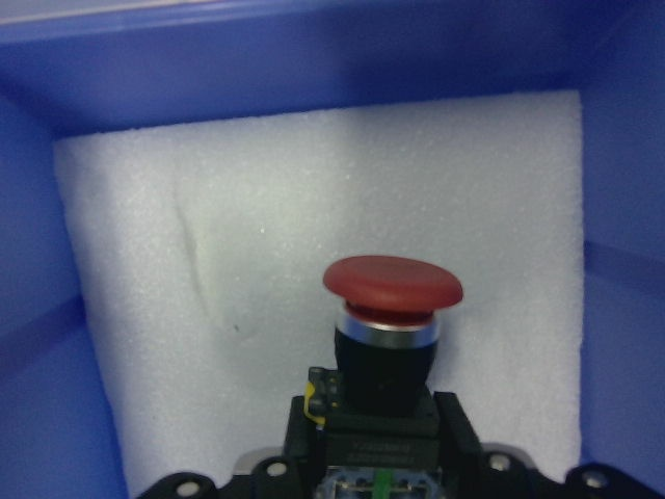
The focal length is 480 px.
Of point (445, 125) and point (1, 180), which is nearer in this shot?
point (1, 180)

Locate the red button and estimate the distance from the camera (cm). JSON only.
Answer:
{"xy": [392, 311], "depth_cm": 12.2}

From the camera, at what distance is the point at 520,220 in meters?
0.163

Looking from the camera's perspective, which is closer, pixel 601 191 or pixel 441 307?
pixel 441 307

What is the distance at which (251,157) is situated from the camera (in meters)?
0.155

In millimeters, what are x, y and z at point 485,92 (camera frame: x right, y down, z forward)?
(49, -52, 156)

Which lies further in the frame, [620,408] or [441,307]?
[620,408]

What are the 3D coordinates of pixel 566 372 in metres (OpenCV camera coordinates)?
(0.084, 0.044, 0.175)

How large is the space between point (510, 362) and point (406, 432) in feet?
0.199

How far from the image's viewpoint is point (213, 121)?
0.154 m

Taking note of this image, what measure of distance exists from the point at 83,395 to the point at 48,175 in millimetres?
72

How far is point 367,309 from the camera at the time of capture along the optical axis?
12.9 centimetres

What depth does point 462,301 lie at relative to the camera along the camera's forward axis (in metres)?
0.167

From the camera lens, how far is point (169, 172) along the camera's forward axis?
0.155 meters

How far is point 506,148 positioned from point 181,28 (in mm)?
104

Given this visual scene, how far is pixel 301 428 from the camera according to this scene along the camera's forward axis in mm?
134

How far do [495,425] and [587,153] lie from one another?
0.100m

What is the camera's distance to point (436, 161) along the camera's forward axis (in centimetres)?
15.8
